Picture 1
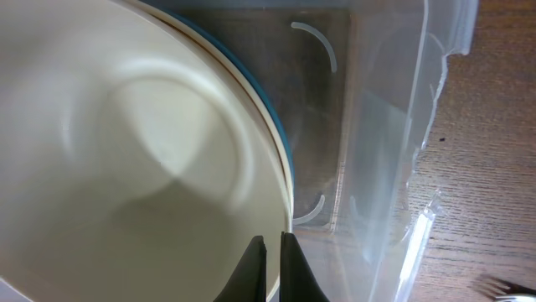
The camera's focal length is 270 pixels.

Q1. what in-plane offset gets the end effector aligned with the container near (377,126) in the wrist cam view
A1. right by 7.4cm and up by 1.0cm

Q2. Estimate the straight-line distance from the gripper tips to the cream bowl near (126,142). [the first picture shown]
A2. around 13.0cm

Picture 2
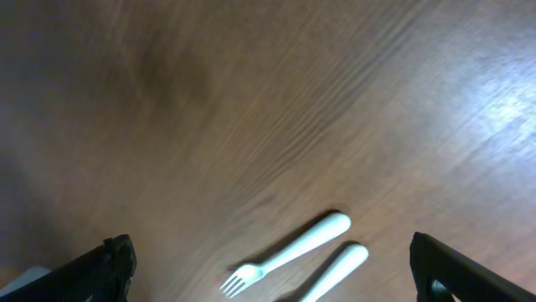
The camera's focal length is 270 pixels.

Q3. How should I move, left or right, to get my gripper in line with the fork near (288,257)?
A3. right

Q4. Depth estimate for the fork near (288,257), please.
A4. around 26.8cm

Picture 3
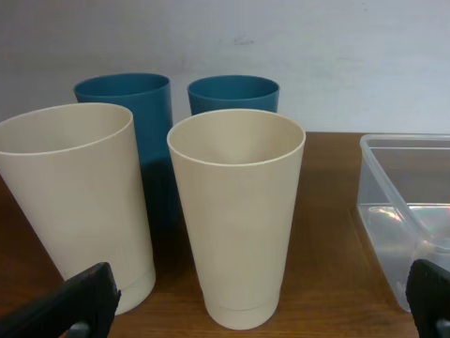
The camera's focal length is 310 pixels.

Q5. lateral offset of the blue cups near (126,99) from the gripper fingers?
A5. left by 12.3cm

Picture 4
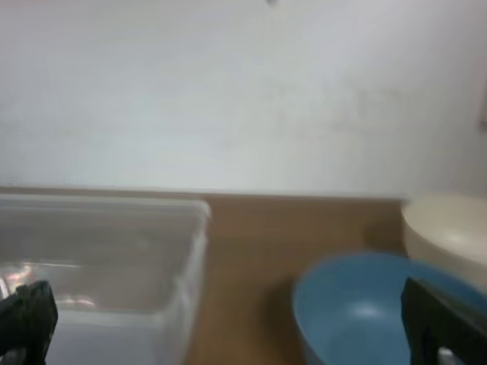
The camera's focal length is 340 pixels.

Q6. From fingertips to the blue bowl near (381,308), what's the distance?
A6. around 31.5cm

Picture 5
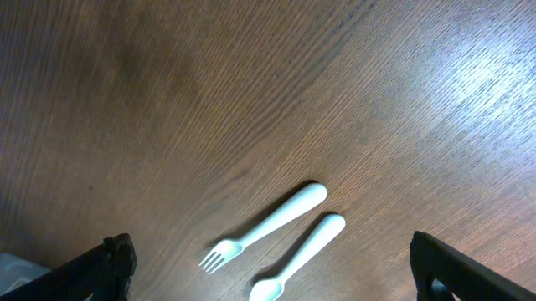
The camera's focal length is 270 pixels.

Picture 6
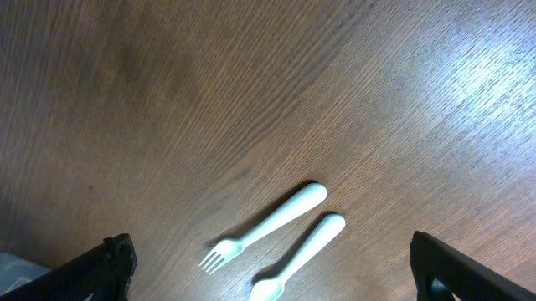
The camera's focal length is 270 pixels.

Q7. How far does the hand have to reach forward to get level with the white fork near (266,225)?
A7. around 13.7cm

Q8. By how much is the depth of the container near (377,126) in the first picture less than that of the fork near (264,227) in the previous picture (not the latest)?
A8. 8.1cm

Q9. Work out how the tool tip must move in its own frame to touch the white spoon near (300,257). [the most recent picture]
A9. right by 3.5cm, down by 14.9cm and forward by 13.8cm

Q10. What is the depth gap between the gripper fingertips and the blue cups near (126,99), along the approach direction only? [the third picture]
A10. around 19.7cm

